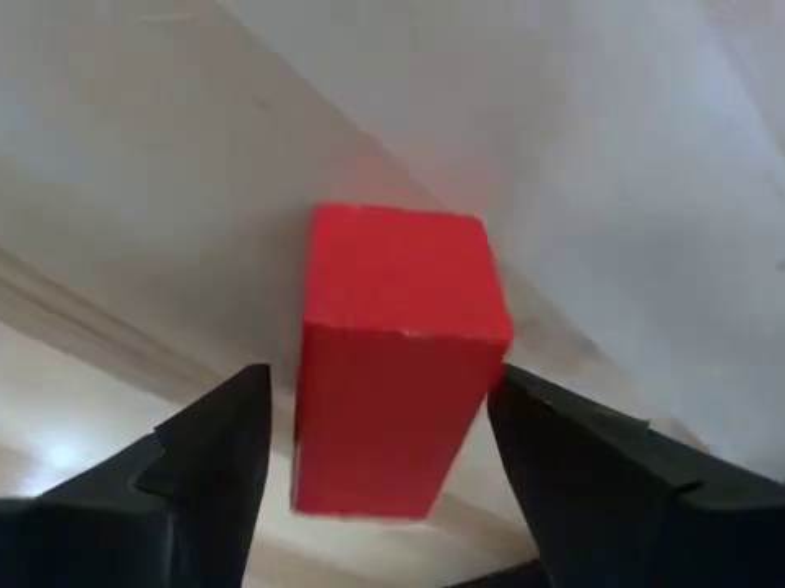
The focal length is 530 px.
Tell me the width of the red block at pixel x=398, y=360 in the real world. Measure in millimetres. 32
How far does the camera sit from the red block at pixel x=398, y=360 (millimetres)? 82
